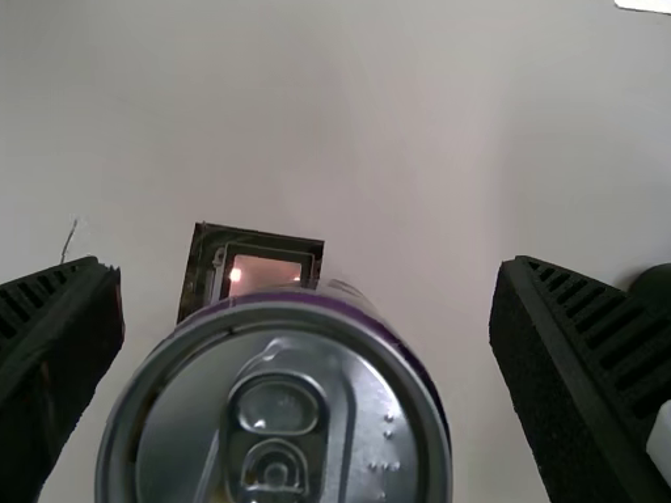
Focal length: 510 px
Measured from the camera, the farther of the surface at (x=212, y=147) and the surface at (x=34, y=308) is the surface at (x=212, y=147).
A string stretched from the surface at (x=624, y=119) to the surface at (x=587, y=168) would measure 2.9 cm.
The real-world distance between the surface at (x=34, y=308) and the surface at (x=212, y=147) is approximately 14.7 cm.
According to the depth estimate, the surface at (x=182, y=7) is 23.1 cm from the camera.
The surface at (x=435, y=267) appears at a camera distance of 23.1 cm.
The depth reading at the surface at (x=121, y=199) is 22.9 cm.
